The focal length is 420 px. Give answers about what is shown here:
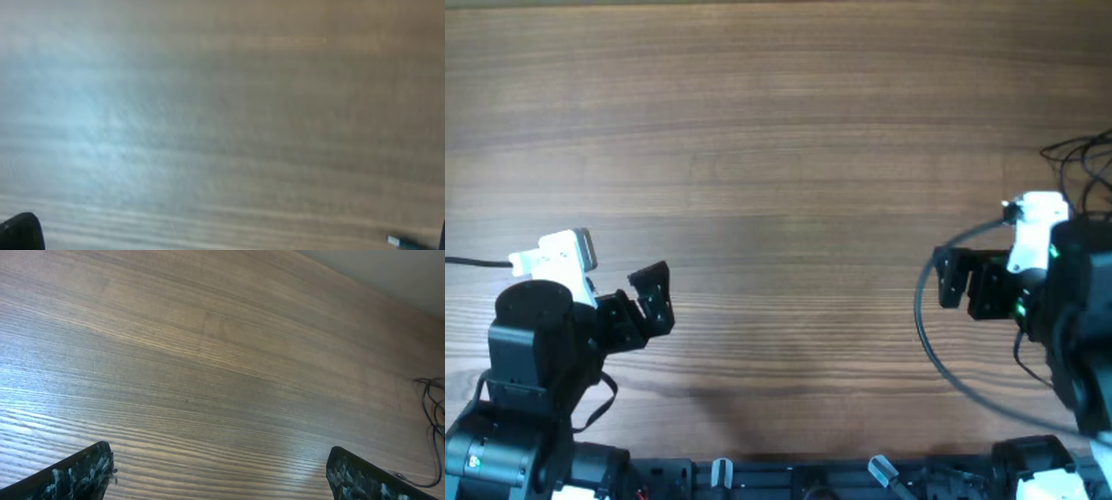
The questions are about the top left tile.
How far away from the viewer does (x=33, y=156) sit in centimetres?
36.0

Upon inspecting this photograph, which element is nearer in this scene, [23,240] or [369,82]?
[23,240]

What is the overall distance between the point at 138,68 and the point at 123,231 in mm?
128

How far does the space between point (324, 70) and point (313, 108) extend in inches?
1.20

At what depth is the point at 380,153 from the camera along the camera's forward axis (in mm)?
280

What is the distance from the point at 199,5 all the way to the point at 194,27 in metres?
0.020

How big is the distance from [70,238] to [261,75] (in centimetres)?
19.1

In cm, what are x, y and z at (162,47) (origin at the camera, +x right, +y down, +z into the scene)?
(-5.0, -6.6, 34.8)

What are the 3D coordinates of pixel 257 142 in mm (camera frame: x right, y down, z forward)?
(26, 12, 307)

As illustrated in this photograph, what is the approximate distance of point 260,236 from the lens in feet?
0.959

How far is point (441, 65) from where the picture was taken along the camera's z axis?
280mm

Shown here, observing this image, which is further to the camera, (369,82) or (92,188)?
(92,188)

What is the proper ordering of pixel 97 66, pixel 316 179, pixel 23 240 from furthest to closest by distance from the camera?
pixel 97 66 → pixel 316 179 → pixel 23 240

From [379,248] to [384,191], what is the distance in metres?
0.036

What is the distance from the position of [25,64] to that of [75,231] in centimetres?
16.1

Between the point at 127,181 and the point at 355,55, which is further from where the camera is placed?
the point at 127,181

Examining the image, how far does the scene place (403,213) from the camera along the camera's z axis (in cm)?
26.8

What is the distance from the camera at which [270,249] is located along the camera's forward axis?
28.8cm

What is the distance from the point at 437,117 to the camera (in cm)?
27.4

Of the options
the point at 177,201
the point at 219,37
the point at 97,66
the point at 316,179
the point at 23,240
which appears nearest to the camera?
the point at 23,240

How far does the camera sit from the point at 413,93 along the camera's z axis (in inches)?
11.09

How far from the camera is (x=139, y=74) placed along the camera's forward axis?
349mm

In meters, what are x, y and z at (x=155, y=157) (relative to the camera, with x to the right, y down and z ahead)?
(-0.051, 0.024, 0.328)
